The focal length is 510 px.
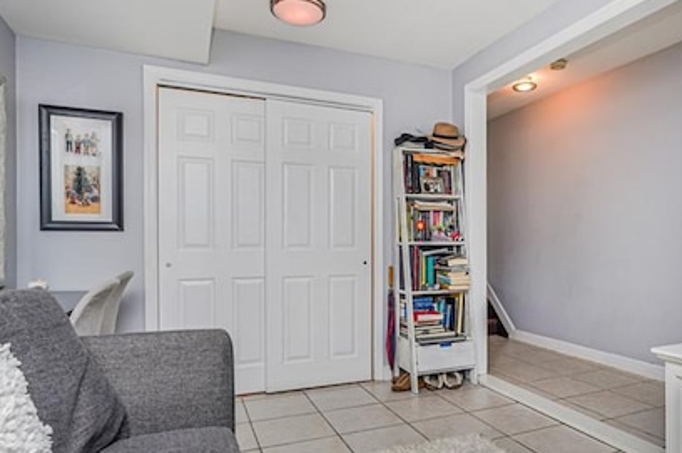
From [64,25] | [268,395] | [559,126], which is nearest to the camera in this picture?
[64,25]

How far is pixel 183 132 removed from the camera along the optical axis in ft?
11.6

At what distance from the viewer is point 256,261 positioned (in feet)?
11.9

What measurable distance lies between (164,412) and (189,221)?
202 centimetres

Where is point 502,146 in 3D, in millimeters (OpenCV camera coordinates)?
(1771, -878, 5341)

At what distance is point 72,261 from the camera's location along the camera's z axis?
10.7 feet

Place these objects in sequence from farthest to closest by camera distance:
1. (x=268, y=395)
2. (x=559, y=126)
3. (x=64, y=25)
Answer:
(x=559, y=126), (x=268, y=395), (x=64, y=25)

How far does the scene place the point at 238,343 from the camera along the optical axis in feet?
11.8

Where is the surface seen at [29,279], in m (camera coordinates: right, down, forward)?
(-1.76, 0.31, 3.20)

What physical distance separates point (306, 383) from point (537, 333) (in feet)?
7.96

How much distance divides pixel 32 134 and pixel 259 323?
176cm

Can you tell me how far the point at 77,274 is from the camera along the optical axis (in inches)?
129

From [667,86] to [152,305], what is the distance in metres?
3.88

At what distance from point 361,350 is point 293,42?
230 centimetres

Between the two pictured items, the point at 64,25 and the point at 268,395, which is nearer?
the point at 64,25

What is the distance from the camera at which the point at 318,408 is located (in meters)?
3.26

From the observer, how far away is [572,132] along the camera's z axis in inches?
170

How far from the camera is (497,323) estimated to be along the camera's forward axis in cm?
535

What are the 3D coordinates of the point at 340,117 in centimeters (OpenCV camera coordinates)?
(1, -81, 381)

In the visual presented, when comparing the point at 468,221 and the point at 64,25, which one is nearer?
the point at 64,25

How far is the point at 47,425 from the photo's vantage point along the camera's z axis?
1247 millimetres

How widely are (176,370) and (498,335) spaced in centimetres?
433
